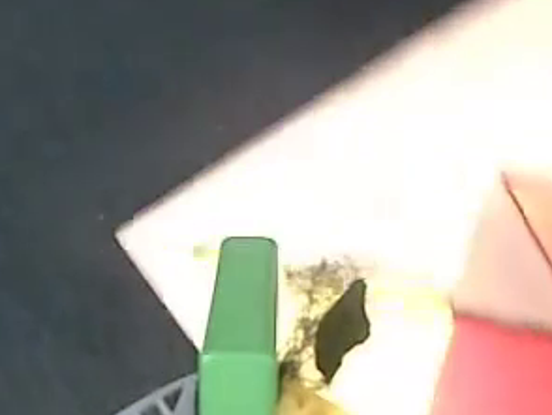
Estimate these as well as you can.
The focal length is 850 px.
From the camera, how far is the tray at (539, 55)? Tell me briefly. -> The tray at (539, 55) lies at roughly 19cm from the camera.
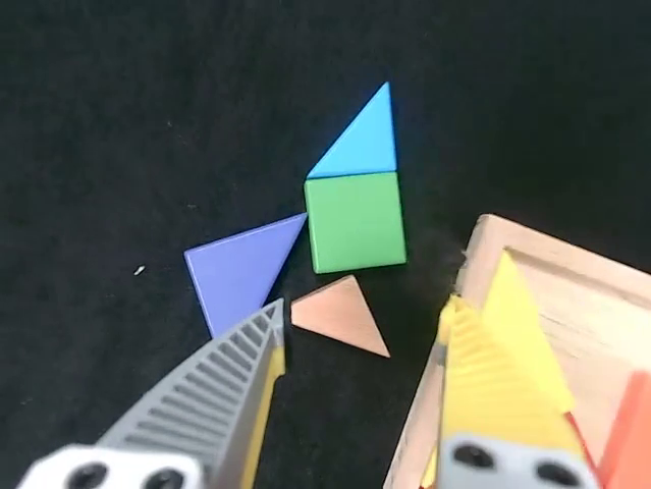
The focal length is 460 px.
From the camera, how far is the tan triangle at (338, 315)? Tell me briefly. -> The tan triangle at (338, 315) lies at roughly 17cm from the camera.
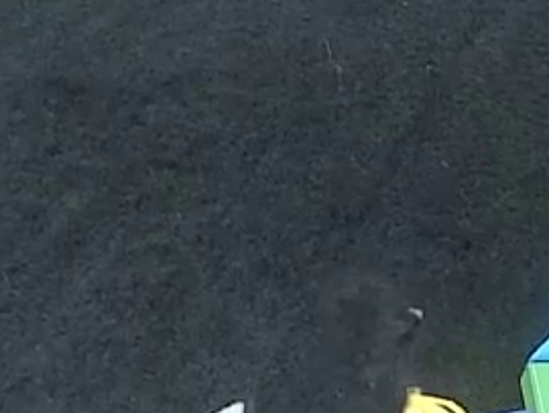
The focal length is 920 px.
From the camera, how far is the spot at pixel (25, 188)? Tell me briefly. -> The spot at pixel (25, 188) lies at roughly 24cm from the camera.
